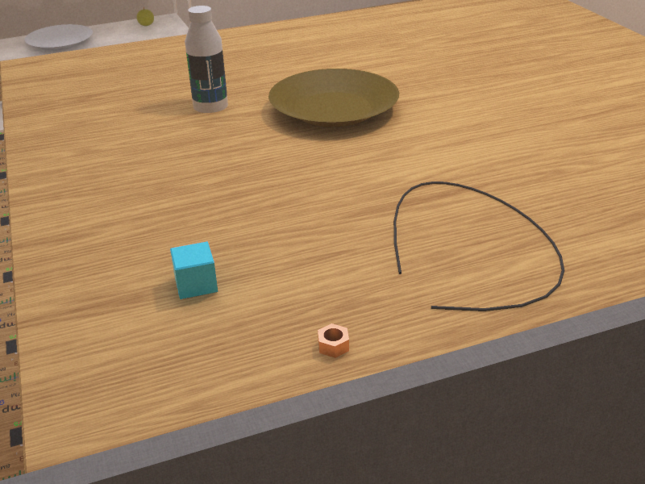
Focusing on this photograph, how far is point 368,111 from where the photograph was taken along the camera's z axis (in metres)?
1.049

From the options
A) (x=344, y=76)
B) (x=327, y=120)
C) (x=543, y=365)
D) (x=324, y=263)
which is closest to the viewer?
(x=543, y=365)

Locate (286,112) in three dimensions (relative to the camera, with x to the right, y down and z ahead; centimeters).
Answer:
(-4.7, -17.1, 101.6)

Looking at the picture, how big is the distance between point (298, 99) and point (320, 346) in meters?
0.516

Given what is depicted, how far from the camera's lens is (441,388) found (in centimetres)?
48.7

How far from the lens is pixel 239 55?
4.084ft

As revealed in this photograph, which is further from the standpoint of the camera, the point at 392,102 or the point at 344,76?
the point at 344,76

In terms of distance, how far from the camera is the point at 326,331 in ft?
2.188

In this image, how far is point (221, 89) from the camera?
1.058 metres

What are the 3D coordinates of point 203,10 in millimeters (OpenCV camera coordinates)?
(-155, -302, 1004)

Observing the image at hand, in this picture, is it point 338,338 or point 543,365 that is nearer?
point 543,365

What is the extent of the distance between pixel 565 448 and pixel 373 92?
63.6cm

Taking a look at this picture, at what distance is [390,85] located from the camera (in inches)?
42.27

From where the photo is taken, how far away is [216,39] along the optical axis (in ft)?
3.351

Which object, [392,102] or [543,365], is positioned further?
[392,102]

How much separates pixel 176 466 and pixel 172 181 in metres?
0.520

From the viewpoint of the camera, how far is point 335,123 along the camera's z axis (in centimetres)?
99.7

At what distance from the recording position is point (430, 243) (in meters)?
0.794

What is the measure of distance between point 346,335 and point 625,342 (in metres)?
0.228

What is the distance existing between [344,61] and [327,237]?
0.492m

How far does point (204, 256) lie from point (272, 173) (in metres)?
0.228

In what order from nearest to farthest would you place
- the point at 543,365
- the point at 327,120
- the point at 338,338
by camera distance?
1. the point at 543,365
2. the point at 338,338
3. the point at 327,120

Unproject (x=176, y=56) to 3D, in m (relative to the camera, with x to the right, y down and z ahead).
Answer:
(-0.236, -0.300, 1.246)
